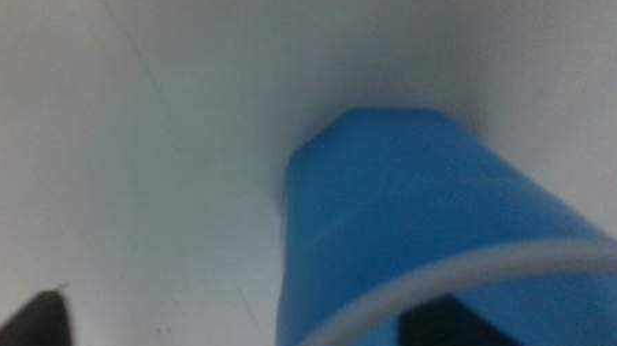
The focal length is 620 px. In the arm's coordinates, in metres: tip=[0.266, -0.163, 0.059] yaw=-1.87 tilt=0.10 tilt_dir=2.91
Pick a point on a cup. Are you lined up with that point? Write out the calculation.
Cup: pixel (420, 215)
Spot straight below the gripper: (233, 228)
Offset right in the picture ≈ 0.037 m
Offset up in the picture ≈ 0.015 m
Picture right, in the arm's axes = (cos(yaw), sin(yaw)) = (cos(-1.87), sin(-1.87)) = (-0.295, -0.956)
Picture up, in the arm's axes = (-sin(yaw), cos(yaw)) = (0.956, -0.295)
Move = offset right × picture right + offset up × picture up = 0.037 × (-0.295, -0.956) + 0.015 × (0.956, -0.295) = (0.003, -0.040) m
New position = tip + move = (0.266, -0.163) + (0.003, -0.040) = (0.269, -0.203) m
Length of the move = √(0.003² + (-0.040)²) = 0.040 m
Lined up (within 0.02 m)? 0.040 ≥ 0.02, so no
